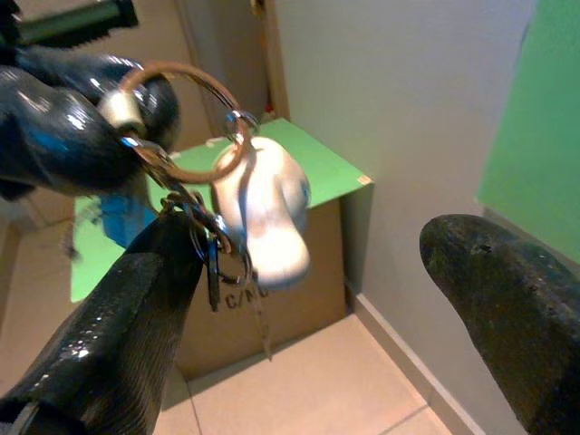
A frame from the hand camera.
1. Looking at this photo, is the spot at <464, 206> farther from the camera than the spot at <513, 203>? (yes/no)
Yes
2. quick q: the spot at <389, 314> under 1700 mm from the cam? (yes/no)
Yes
3. Give the depth of the spot at <540, 303> relative to the camera. I need it in mm. Leave out the unit.
63
4. Check which of the spot at <172, 116> and the spot at <287, 417> is farther from the camera.
spot at <287, 417>
5. Depth of the spot at <123, 319> from the viewer (mm)? Leave out the unit.
60
